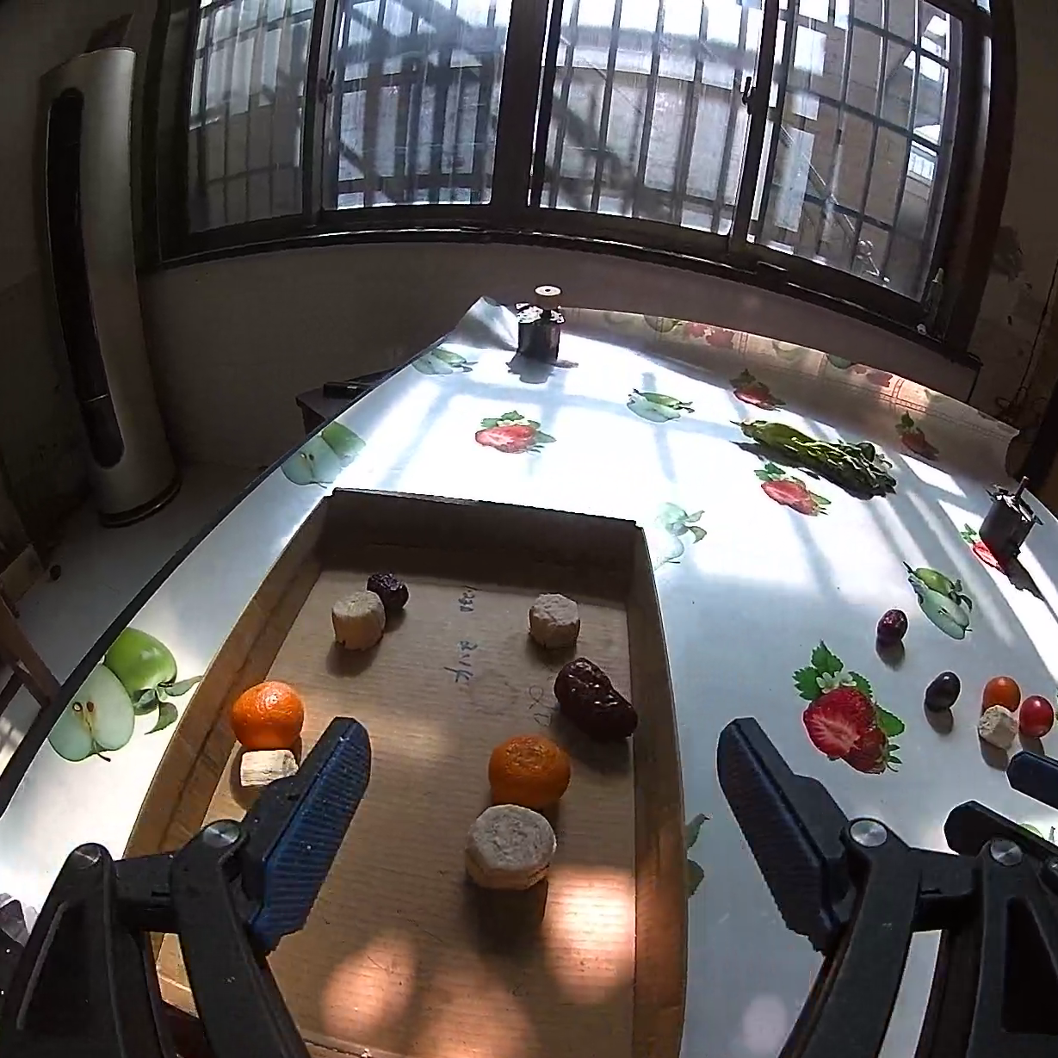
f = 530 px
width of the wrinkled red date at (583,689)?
2.4 cm
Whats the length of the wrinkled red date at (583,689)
4.3 cm
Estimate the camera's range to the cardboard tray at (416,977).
15.2 cm
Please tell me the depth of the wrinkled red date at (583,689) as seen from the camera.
23.7 cm
